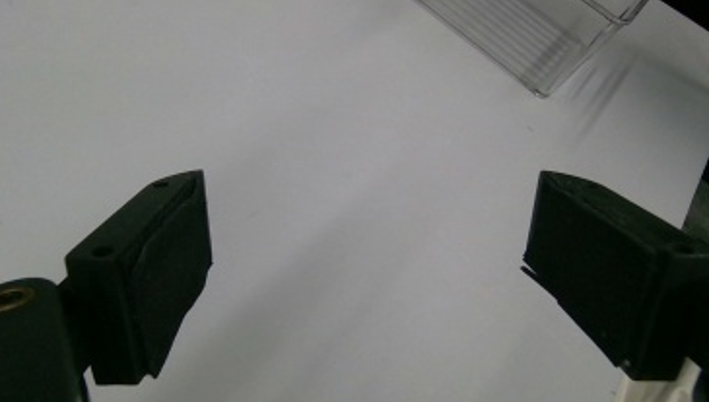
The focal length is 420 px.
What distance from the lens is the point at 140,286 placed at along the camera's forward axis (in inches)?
2.75

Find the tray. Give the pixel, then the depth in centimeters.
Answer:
(533, 22), 35.8 centimeters

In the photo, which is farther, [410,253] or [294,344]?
[410,253]

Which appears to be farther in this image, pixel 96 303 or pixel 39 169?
pixel 39 169

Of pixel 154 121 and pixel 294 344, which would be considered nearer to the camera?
pixel 294 344

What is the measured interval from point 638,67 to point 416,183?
0.881 feet

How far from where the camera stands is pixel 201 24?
263 millimetres

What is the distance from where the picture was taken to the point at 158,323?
2.98 inches

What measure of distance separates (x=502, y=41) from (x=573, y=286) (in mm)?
294

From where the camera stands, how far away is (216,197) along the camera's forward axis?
21.3 centimetres

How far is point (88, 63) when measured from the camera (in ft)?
0.747

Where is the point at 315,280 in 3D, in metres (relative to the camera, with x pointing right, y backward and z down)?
(-0.019, -0.207, 0.039)

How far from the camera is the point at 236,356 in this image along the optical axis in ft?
0.596

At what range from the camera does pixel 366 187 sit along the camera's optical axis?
240mm

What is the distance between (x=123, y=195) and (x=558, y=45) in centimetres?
34.4

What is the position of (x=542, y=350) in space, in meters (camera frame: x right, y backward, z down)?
(0.099, -0.224, 0.079)

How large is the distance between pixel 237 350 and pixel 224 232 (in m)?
0.056

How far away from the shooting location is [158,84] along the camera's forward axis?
234mm
